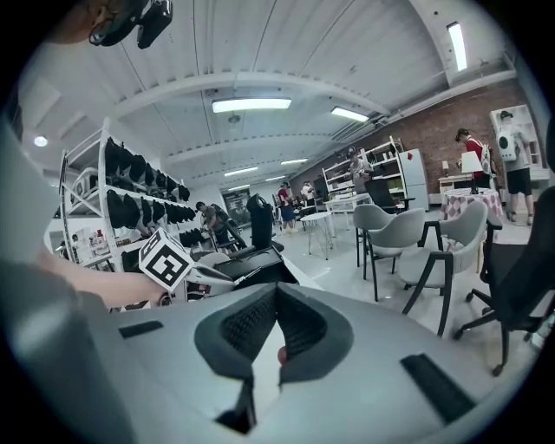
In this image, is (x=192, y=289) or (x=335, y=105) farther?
(x=335, y=105)

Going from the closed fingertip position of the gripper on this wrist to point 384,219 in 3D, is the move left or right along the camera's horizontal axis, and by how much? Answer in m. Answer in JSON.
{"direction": "right", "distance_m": 0.994}

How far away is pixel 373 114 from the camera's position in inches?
96.54

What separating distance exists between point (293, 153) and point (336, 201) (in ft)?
10.344

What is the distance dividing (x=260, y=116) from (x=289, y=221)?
9.019ft

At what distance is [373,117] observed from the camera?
2.499 m

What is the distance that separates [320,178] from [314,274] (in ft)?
13.008

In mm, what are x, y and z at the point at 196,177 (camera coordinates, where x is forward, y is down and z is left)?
(4208, -1548, 2919)

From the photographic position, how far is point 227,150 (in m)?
3.058

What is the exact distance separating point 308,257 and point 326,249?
15.05 inches

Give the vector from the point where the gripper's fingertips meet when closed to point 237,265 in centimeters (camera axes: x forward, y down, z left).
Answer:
(31.2, 10.2, 12.6)

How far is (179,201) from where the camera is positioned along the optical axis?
197.8 cm

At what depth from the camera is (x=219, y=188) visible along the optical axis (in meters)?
4.537

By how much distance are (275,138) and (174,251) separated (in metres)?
3.855

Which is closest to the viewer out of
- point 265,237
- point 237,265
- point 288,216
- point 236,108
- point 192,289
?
point 192,289

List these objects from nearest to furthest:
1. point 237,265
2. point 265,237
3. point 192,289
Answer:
point 192,289 → point 237,265 → point 265,237

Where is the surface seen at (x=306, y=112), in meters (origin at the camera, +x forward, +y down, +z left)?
(2.415, -2.417, -0.670)

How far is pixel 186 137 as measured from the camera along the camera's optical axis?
2107 millimetres

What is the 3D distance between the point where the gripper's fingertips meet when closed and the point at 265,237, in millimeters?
1047

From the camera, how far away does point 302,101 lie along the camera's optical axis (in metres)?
2.037

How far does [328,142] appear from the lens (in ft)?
12.780

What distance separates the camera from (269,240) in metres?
1.123

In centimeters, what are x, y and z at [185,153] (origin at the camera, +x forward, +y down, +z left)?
(256.7, -158.2, 219.3)

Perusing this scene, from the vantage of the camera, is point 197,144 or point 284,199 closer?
point 197,144

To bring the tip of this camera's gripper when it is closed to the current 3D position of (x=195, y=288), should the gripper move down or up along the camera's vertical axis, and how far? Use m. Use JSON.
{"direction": "down", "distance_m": 0.071}

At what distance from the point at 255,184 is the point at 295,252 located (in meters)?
3.248

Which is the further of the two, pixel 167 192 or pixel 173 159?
pixel 173 159
